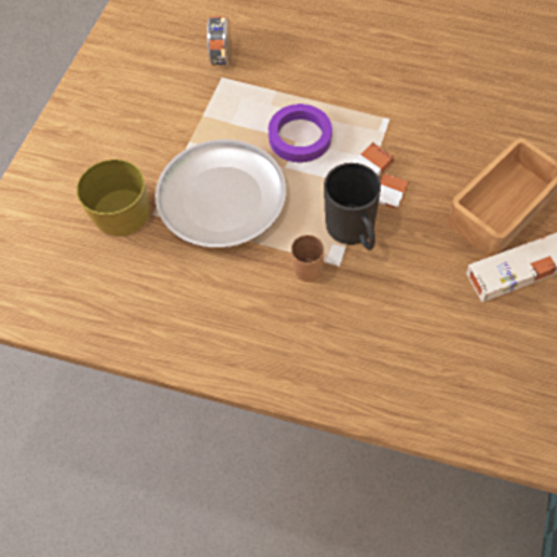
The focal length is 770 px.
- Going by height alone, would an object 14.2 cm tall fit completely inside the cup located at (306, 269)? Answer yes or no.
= No.
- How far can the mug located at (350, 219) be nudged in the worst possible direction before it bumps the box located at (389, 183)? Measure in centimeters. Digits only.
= 1.9
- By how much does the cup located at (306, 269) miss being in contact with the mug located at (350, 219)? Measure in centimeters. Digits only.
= 4.1
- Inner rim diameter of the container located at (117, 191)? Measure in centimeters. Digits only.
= 9.7
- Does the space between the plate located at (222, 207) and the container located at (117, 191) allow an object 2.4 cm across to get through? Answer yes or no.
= No.
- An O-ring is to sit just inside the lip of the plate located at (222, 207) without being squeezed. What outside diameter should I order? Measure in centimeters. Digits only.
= 19.6
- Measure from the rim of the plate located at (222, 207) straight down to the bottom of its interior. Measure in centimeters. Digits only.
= 2.2
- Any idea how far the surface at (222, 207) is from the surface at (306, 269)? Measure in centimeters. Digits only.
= 19.9
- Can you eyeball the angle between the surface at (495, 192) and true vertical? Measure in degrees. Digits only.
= 89
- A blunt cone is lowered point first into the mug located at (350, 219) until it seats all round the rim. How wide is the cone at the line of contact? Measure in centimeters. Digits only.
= 7.8
